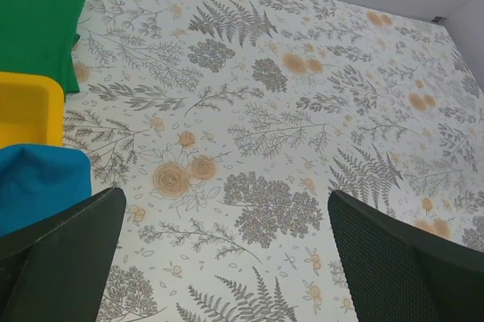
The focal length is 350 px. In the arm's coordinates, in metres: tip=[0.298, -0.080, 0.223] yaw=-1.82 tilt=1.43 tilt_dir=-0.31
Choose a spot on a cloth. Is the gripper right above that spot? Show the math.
Cloth: at (17, 187)
Spot straight below the gripper: (133, 284)
Error right in the picture ≈ -0.101 m
Error up in the picture ≈ 0.043 m
Picture right, in the arm's axes = (cos(yaw), sin(yaw)) = (cos(-1.82), sin(-1.82)) = (-0.247, -0.969)
Picture up, in the arm's axes = (-sin(yaw), cos(yaw)) = (0.969, -0.247)
Move = error right · picture right + error up · picture up = -0.101 · (-0.247, -0.969) + 0.043 · (0.969, -0.247) = (0.067, 0.087) m
Target = tip + move = (0.298, -0.080) + (0.067, 0.087) = (0.365, 0.007) m
Distance to move = √(0.067² + 0.087²) = 0.110 m
Lined up (within 0.02 m)? 0.110 ≥ 0.02, so no
